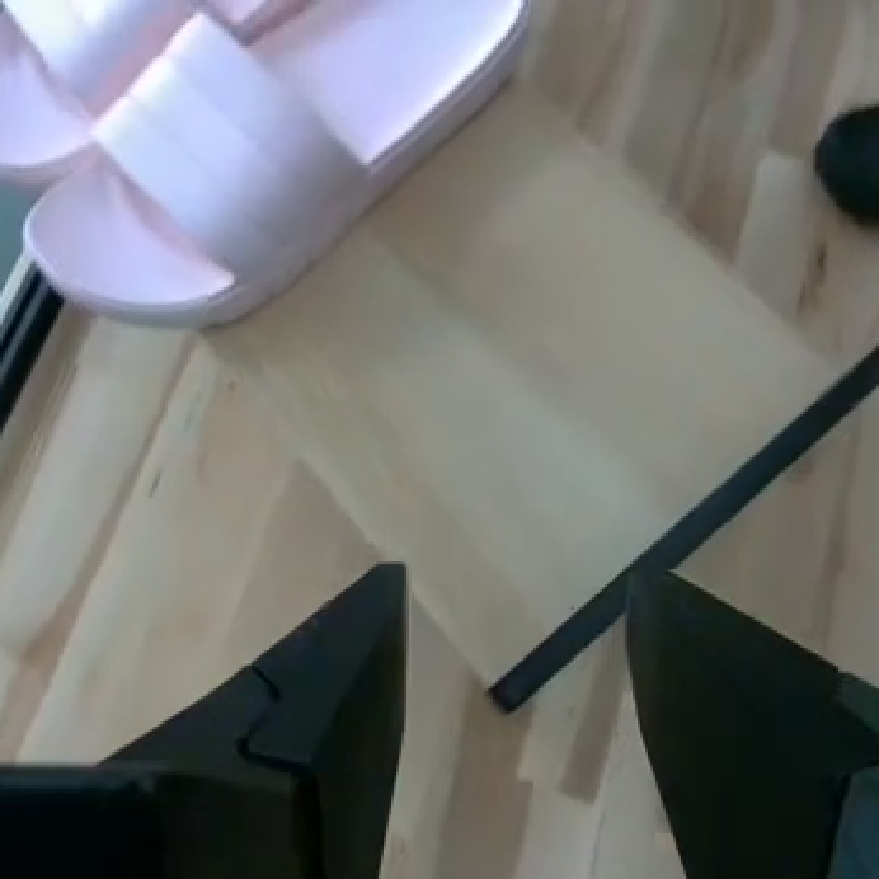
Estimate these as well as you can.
Query: How far must the fingertips go to be at the pink slide at (262,135)?
Result: Roughly 272 mm.
